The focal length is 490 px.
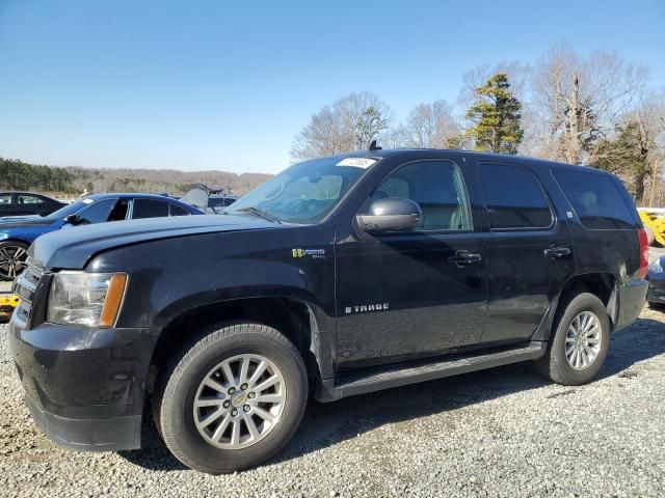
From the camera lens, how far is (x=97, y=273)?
240cm

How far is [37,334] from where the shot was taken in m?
2.45

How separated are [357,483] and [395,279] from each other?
4.05 ft

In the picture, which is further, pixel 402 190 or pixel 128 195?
pixel 128 195

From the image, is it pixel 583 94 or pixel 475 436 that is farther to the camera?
pixel 583 94

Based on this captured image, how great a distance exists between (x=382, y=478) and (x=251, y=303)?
1.25 metres

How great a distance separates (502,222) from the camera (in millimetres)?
3795

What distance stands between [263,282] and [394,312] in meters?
0.95

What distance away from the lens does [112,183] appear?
196 feet

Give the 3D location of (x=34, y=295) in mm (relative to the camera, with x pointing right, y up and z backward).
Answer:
(-1548, -241, -2535)

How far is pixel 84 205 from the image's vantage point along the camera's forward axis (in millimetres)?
8258

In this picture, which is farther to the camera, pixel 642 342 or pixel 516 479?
pixel 642 342

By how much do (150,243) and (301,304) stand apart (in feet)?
3.14

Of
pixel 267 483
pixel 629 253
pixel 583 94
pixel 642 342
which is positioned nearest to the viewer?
pixel 267 483

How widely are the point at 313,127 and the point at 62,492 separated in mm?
49721

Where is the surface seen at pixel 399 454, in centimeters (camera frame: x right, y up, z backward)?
(41, -127, -301)

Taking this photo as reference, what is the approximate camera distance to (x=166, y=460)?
2854 millimetres

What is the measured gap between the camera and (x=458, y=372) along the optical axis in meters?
3.52

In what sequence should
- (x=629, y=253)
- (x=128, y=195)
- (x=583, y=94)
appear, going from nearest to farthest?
1. (x=629, y=253)
2. (x=128, y=195)
3. (x=583, y=94)

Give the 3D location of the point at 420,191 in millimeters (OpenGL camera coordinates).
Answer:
(638, 419, -3539)

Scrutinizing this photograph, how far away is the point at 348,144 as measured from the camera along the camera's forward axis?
158ft

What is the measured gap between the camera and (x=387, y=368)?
129 inches

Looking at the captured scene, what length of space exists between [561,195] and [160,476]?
3786mm
